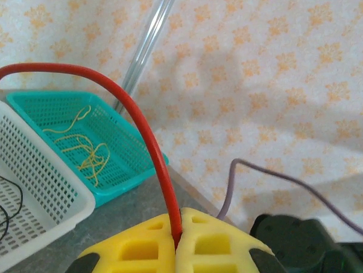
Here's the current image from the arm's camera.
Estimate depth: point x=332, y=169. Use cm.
about 60.9 centimeters
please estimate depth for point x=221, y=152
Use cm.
about 74.6 centimeters
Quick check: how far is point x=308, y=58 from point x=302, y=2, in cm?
about 13.5 centimeters
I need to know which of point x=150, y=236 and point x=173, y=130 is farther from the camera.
point x=173, y=130
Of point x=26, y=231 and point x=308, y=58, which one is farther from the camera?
point x=308, y=58
